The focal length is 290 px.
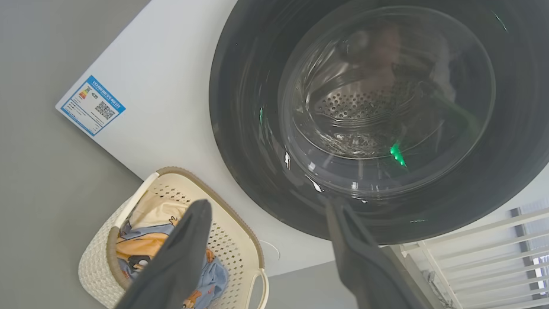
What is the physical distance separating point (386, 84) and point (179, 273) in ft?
1.386

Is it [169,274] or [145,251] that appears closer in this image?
[169,274]

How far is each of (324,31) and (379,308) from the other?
34.3cm

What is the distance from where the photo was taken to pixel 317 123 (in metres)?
0.480

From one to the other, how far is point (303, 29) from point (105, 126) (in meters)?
0.354

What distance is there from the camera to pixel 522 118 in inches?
14.32

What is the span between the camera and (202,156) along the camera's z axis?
494 mm

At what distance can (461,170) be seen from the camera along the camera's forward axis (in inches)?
17.19

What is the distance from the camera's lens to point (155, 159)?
0.511 m

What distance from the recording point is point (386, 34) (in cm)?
36.9

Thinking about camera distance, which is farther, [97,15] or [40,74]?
[97,15]

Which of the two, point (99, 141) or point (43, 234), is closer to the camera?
point (43, 234)

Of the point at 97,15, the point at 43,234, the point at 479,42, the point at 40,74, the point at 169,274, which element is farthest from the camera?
the point at 97,15

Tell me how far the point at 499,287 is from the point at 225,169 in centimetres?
208.0

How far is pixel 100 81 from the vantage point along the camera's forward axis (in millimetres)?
424

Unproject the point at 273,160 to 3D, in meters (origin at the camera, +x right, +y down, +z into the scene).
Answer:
(-0.003, 0.010, 0.456)

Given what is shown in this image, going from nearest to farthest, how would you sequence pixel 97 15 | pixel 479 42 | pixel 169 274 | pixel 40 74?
pixel 169 274 < pixel 479 42 < pixel 40 74 < pixel 97 15

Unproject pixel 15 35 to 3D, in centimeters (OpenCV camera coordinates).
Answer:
(-44.4, -20.4, 48.3)

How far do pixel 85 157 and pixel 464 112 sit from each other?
2.001 ft

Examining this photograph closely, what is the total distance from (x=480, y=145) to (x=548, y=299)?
2.122m

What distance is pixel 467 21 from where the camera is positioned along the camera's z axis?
0.321m

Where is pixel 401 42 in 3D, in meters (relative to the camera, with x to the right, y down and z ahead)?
(0.165, -0.146, 0.378)

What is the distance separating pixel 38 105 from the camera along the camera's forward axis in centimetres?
47.2
